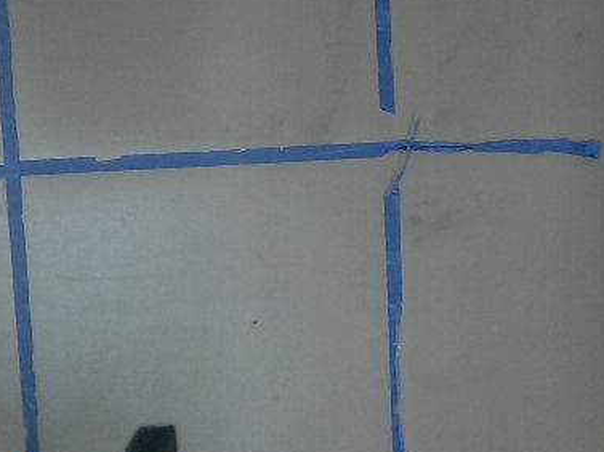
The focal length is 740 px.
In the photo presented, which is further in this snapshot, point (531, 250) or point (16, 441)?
point (16, 441)

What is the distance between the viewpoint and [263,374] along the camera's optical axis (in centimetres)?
49.6

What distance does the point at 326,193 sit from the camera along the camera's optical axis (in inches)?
18.81

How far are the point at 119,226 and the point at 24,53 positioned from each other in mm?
125

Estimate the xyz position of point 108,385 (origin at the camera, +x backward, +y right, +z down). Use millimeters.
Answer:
(-503, -126, 104)

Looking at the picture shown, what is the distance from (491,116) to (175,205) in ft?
0.69

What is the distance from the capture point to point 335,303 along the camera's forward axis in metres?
0.49

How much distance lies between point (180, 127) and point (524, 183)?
0.22 m

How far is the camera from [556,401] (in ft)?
1.60

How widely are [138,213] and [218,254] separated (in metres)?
0.06

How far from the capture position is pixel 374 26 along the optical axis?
461 millimetres

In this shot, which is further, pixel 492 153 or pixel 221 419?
pixel 221 419

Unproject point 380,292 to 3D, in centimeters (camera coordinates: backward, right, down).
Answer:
(-48.4, 5.1, 4.3)

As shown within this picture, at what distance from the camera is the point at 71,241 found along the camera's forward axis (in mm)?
492

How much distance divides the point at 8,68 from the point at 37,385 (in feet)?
0.68

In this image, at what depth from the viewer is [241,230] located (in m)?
0.48

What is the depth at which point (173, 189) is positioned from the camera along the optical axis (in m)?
0.48

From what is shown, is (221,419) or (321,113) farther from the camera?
(221,419)

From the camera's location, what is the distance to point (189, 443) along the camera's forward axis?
506mm

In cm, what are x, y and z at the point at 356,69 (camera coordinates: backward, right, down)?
(-46.6, 3.4, -9.9)

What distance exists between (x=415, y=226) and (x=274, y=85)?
128mm
